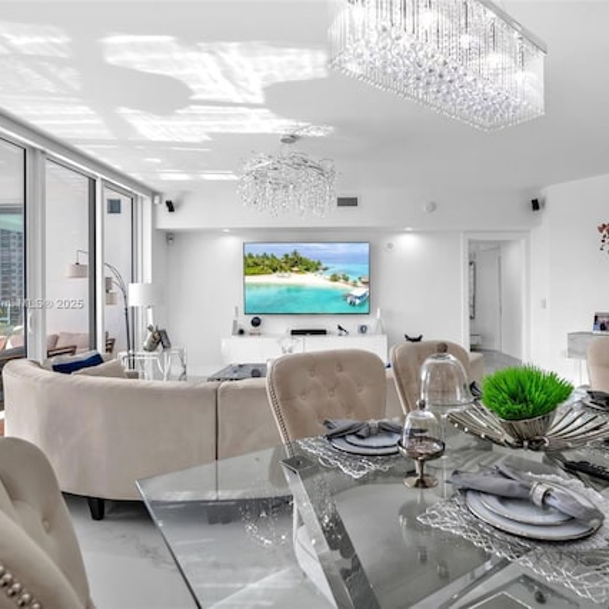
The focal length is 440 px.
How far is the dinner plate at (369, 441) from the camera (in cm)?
139.7
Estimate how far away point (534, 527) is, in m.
0.85
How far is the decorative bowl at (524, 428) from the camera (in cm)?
126.2
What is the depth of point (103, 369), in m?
3.06
